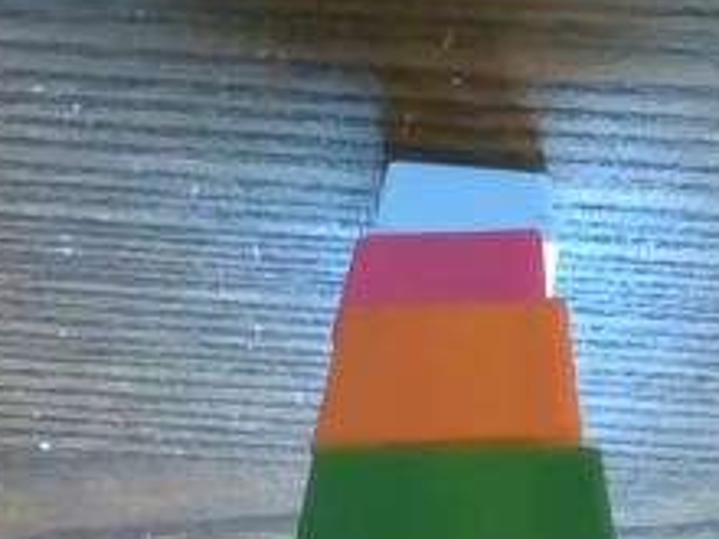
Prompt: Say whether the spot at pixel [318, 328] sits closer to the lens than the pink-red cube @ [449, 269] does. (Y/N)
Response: N.

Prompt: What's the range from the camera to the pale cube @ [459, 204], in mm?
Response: ~163 millimeters.

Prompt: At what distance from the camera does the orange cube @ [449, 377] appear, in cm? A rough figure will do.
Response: ~10 centimeters.

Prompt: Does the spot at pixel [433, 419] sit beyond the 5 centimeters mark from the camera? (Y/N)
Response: Y.

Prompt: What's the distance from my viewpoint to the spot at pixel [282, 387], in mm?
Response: ~192 millimeters.

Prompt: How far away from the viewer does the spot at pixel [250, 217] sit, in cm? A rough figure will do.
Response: ~18 centimeters.

